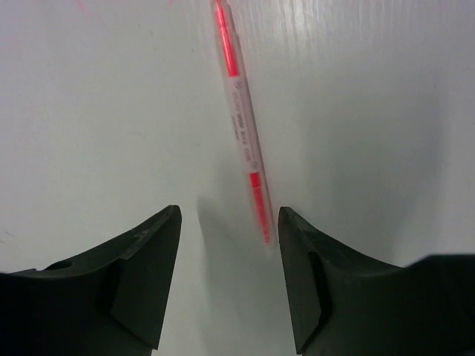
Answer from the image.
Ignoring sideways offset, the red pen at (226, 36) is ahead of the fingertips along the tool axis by 2.4 inches.
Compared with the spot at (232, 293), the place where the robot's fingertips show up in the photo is higher.
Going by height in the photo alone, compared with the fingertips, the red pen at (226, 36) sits higher.
